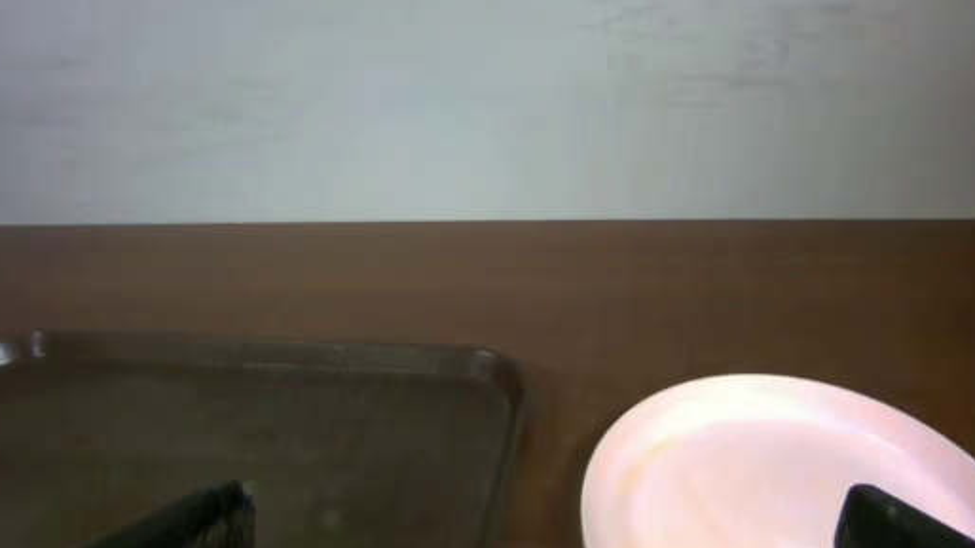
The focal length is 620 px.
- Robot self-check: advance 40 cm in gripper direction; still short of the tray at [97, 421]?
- nope
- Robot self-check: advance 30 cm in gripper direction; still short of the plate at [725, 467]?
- nope
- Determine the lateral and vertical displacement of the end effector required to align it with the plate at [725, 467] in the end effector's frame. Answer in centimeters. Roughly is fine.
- 9 cm right and 14 cm down.
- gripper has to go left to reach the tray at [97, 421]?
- yep
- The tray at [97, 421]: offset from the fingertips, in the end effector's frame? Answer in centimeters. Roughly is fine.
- 28 cm left, 16 cm down and 24 cm forward.
